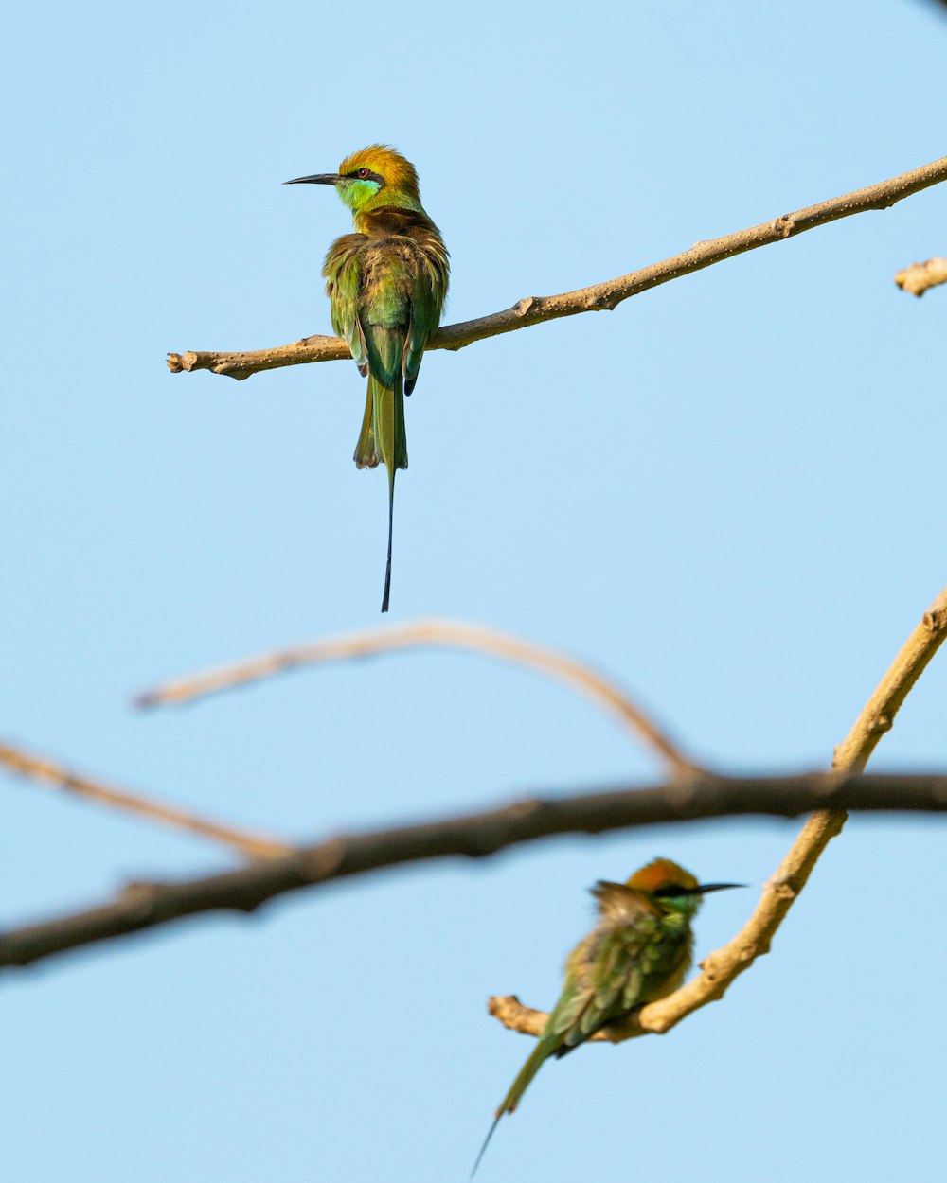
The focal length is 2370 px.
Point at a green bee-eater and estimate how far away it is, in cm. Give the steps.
Location: (384, 297)
Endpoints: (378, 145), (384, 609)
Apparent span = sqrt((384 - 378)**2 + (609 - 145)**2) = 464 px
Physical span ~ 19.8 cm
Distance = focal length * physical span / apparent span = 2370 * 19.8 / 464 = 101.1 cm
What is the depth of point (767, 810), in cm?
41.3
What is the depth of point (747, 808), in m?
0.412
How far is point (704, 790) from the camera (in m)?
0.409
